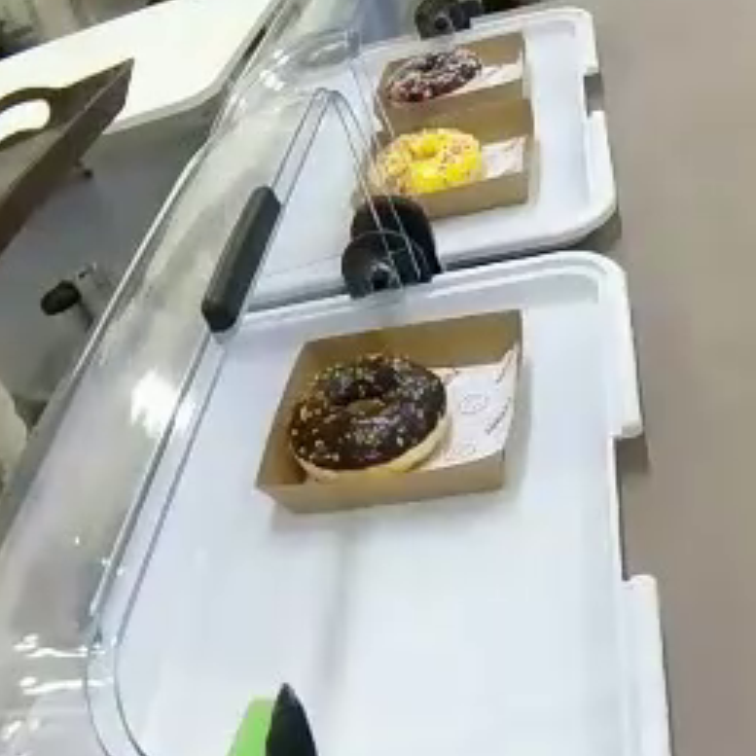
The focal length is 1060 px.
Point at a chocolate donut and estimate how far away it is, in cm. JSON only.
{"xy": [366, 413], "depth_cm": 58.7}
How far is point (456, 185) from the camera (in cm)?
78.1
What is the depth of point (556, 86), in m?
0.92
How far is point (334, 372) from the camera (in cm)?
61.7
